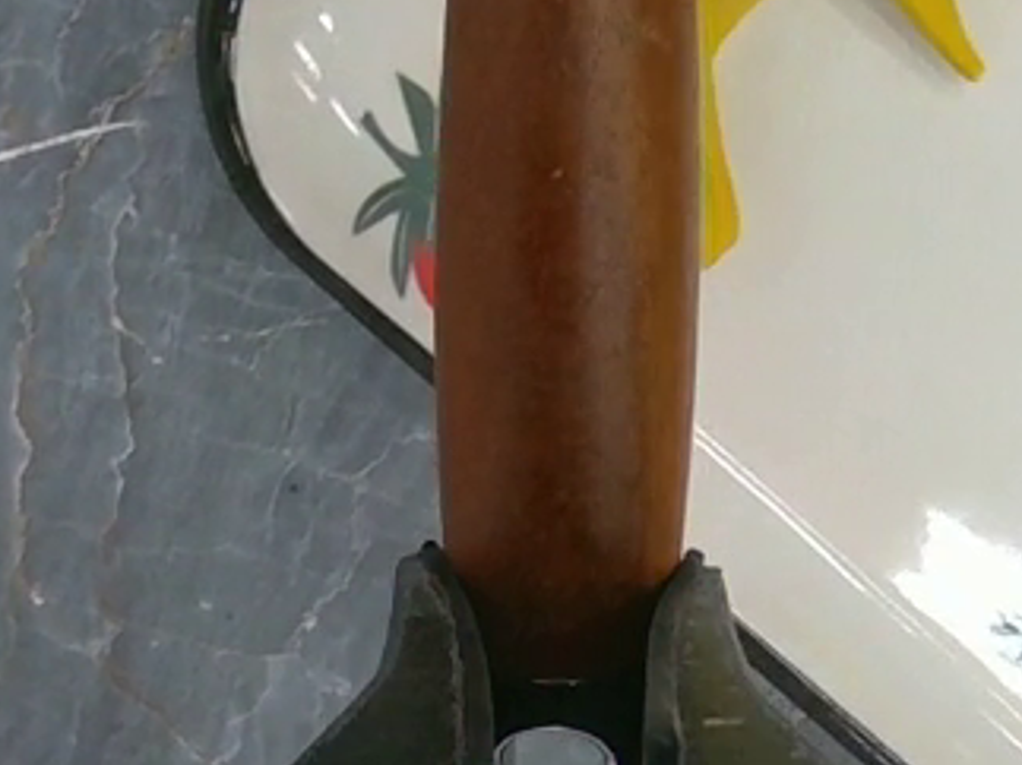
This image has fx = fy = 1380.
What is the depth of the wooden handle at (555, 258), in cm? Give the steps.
Physical size ≈ 2.4 cm
Edges: (436, 257), (696, 261)
Size in pixels = √((696 - 436)² + (261 - 257)²) = 260 px
Depth = focal length · physical size / size in pixels = 1380 · 2.4 / 260 = 12.7 cm
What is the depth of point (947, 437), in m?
0.24
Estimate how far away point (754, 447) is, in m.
0.25
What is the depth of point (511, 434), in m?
0.12
